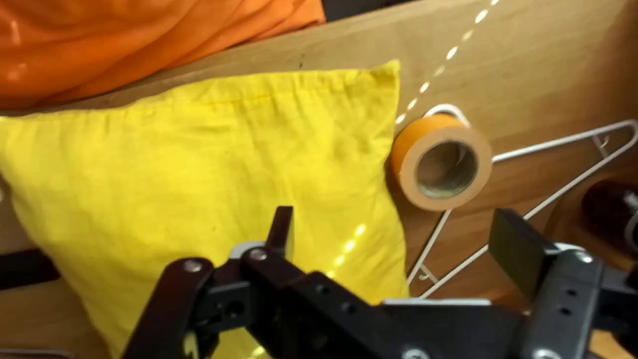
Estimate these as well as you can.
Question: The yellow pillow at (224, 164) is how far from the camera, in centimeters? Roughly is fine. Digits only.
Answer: 41

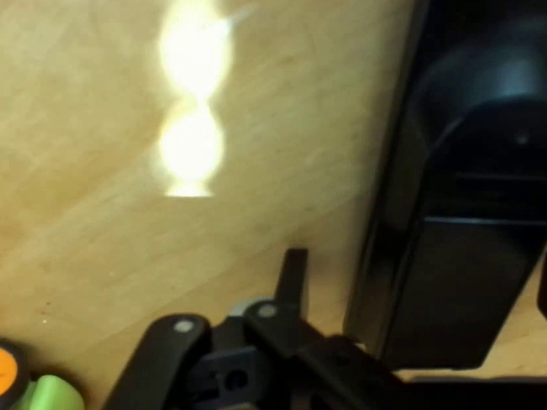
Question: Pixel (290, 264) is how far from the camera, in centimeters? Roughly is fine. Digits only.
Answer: 14

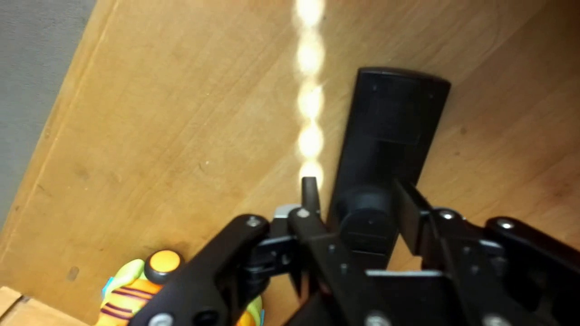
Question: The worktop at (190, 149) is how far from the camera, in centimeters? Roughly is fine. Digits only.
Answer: 22

